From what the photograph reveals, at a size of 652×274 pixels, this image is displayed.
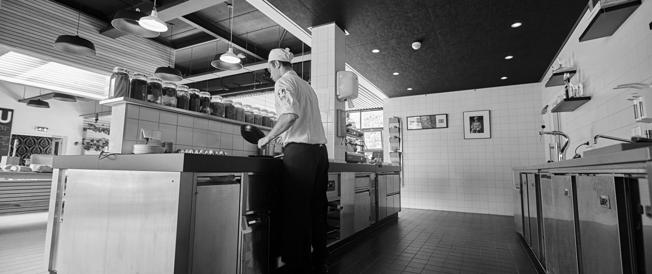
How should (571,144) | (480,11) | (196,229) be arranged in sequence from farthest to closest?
(571,144), (480,11), (196,229)

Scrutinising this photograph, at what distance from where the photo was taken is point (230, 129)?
9.76 feet

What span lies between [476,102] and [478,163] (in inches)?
54.8

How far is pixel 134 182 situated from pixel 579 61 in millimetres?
5103

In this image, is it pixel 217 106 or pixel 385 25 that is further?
pixel 385 25

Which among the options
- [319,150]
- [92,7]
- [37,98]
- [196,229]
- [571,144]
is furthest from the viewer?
[37,98]

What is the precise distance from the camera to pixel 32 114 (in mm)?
10453

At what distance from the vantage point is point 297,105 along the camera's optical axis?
2029 millimetres

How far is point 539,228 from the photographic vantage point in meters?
2.68

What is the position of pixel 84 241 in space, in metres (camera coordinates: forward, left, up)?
(1.74, 1.38, -0.60)

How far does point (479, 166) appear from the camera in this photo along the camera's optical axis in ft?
22.4

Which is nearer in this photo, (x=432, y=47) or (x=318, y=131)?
(x=318, y=131)

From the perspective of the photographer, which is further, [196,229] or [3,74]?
[3,74]

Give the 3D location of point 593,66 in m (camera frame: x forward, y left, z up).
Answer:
(3.56, -3.14, 0.83)

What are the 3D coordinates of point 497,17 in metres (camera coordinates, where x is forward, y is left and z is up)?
(3.77, -2.14, 1.49)

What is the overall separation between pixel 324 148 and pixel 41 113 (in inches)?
514

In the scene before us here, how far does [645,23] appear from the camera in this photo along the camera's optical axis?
2.45 meters

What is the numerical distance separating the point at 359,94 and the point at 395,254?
19.3ft

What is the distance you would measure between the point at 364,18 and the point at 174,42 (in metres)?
4.52

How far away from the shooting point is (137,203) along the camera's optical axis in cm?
152

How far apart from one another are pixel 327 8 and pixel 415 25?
1240 mm

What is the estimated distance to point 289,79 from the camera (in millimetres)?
2111

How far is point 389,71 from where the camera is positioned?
232 inches
